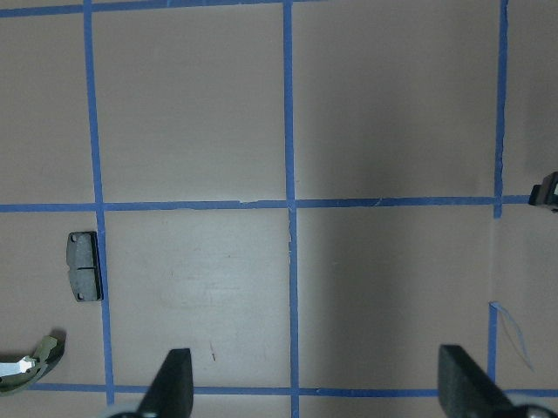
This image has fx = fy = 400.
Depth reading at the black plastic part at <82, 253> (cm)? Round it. 50
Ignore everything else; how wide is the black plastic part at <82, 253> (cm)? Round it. 4
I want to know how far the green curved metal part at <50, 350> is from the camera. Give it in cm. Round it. 50
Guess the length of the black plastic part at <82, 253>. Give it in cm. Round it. 9
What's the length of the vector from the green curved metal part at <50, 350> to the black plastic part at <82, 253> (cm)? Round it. 13
